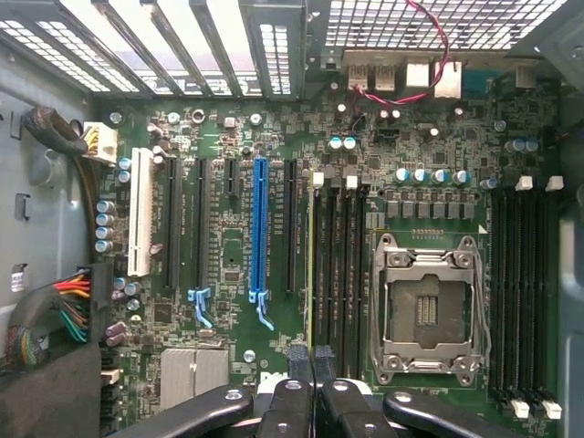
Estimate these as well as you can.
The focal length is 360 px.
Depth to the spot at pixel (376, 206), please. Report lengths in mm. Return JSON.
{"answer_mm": 251}
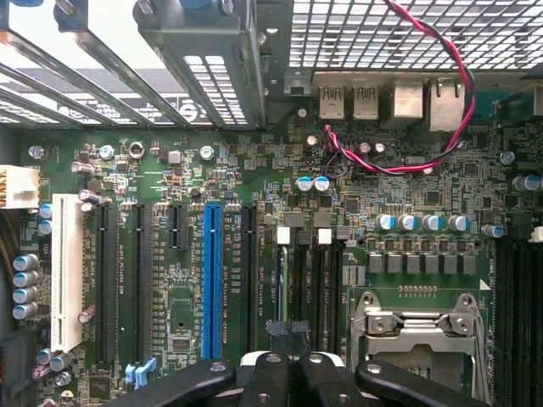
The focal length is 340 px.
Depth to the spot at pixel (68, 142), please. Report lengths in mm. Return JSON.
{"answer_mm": 194}
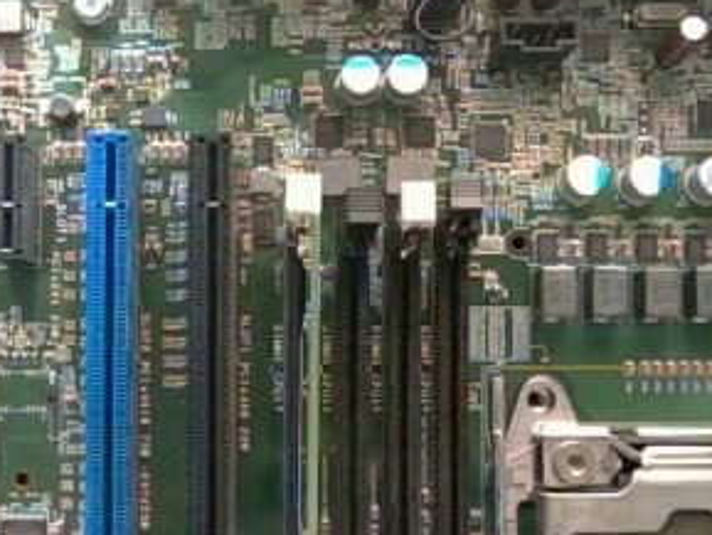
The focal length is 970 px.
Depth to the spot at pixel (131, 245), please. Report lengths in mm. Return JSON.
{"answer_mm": 195}
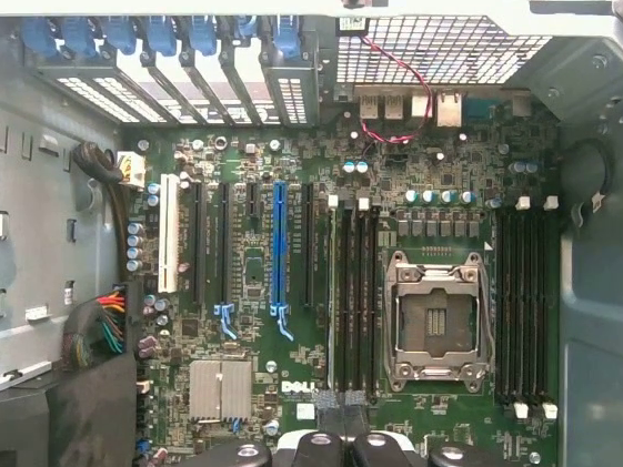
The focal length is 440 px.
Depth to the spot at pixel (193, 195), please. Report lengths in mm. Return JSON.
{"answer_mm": 323}
